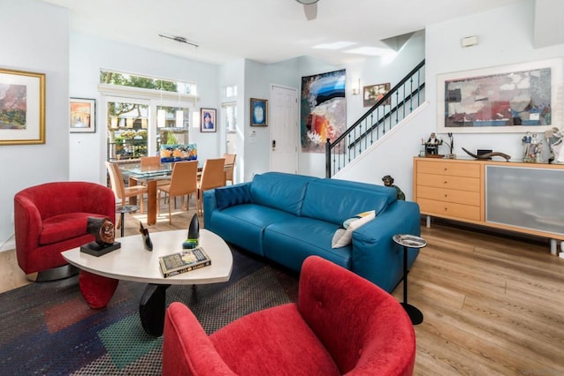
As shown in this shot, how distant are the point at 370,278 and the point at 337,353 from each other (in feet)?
3.44

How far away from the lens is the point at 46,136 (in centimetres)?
365

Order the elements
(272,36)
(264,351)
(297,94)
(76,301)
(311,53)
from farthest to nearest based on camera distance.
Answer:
1. (297,94)
2. (311,53)
3. (272,36)
4. (76,301)
5. (264,351)

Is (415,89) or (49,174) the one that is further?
(415,89)

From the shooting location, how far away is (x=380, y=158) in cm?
490

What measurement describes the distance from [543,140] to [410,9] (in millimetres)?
2240

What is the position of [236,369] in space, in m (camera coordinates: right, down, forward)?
(-0.17, 0.67, 1.11)

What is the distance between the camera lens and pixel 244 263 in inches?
121

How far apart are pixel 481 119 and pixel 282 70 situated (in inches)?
181

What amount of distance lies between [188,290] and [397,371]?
212 cm

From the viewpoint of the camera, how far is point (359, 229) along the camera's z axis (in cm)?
224

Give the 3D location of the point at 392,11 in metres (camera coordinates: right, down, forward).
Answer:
(1.42, -2.26, 3.81)

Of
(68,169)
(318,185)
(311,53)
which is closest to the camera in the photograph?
(318,185)

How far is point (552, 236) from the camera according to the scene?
10.4ft

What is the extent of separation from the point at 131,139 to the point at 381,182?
4.68 metres

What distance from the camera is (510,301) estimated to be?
2385mm

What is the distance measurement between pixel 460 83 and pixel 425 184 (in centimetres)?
145

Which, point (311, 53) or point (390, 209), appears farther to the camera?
point (311, 53)

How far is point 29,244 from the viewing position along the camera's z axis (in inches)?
101

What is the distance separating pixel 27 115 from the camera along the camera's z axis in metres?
3.47

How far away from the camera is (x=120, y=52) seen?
5308 mm

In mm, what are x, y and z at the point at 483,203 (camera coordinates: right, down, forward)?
(2436, 187, 3610)
